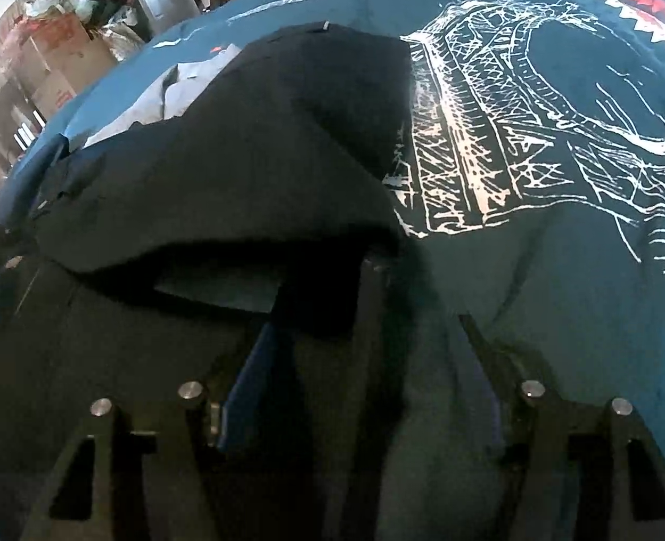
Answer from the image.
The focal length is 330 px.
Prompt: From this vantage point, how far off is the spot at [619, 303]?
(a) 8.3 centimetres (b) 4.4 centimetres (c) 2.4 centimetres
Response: (a)

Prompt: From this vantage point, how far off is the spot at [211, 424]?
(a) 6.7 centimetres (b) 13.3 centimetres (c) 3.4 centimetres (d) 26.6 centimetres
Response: (a)

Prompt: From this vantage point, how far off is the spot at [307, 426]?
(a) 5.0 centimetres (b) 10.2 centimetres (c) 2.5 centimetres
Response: (b)

